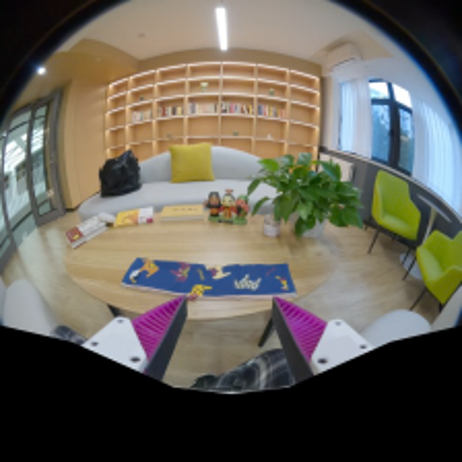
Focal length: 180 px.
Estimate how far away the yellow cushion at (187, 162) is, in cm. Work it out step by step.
True size ~ 36.5 cm
Opposite edges: (172, 164), (212, 161)
Size in the image = sqrt((212 - 172)**2 + (164 - 161)**2) = 40 px
Depth = focal length * true size / size in the image = 180 * 36.5 / 40 = 164.2 cm
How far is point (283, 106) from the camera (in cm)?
251.3
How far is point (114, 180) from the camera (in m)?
1.161
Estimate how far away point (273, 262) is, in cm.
58.0
